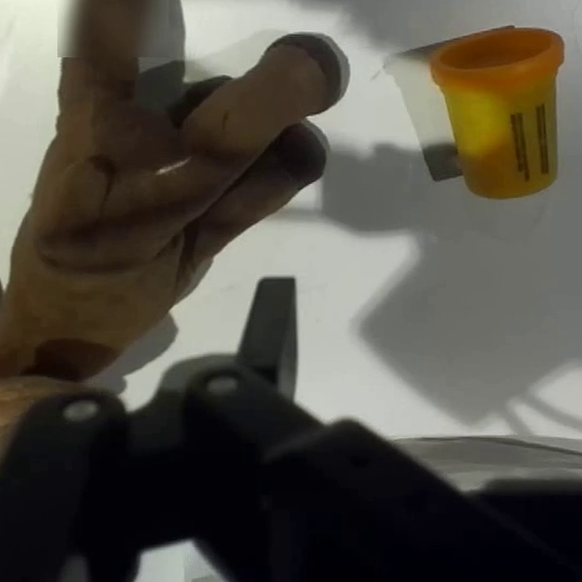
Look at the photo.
the orange-yellow tub near [504, 127] maximum length: 0.069 metres.
the orange-yellow tub near [504, 127] camera range: 0.296 metres.
the orange-yellow tub near [504, 127] width (real): 0.040 metres.
